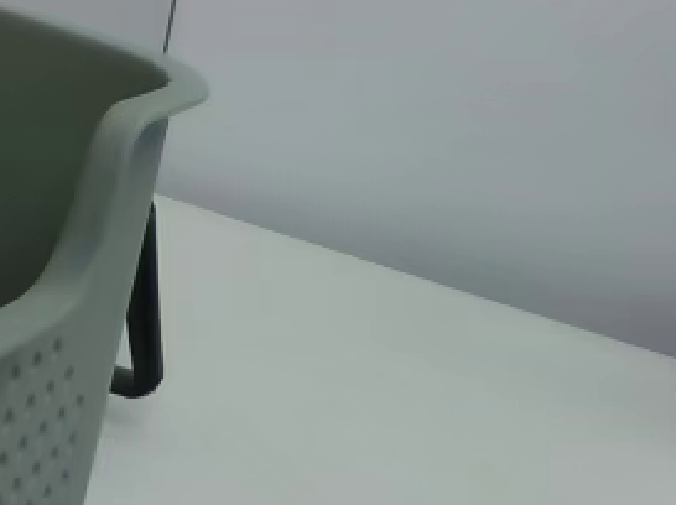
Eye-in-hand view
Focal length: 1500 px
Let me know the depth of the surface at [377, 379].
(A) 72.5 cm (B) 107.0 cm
A
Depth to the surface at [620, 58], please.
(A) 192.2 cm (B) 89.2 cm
B
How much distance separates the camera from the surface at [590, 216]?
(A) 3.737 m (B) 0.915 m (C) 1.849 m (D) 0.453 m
B
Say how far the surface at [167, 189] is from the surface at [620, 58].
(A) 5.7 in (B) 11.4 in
B
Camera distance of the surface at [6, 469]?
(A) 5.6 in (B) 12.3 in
B
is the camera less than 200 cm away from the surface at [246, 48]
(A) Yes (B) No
A
